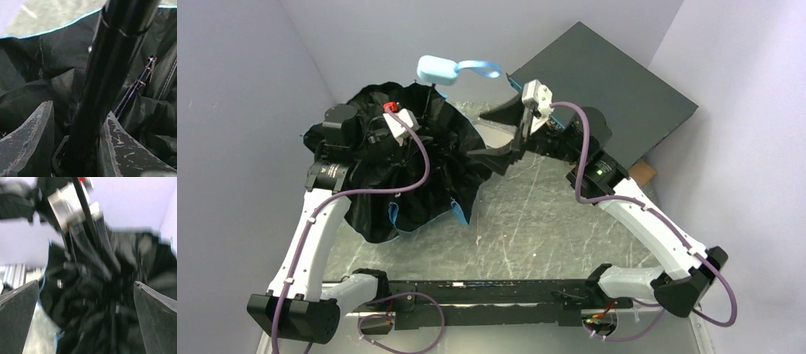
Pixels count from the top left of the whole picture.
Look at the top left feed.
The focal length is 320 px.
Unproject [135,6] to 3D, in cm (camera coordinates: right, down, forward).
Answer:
(1.0, -1.7, 6.5)

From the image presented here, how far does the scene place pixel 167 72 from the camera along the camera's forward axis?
0.223 meters

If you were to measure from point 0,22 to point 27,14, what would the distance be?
2.42 inches

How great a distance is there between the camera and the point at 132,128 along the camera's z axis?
22.4cm

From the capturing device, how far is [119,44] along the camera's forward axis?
0.246ft

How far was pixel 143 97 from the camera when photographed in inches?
8.67

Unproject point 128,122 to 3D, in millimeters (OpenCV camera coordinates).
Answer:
(28, 23, 222)

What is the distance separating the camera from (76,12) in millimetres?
645

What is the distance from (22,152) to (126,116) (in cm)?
14.1

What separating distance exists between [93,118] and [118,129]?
0.012m

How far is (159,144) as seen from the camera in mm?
229

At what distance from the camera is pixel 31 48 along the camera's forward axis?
293 mm

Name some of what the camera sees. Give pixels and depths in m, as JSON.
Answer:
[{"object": "black shaft", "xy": [132, 6], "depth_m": 0.065}]

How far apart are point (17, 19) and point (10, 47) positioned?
0.432 meters

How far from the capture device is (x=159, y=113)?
228 millimetres
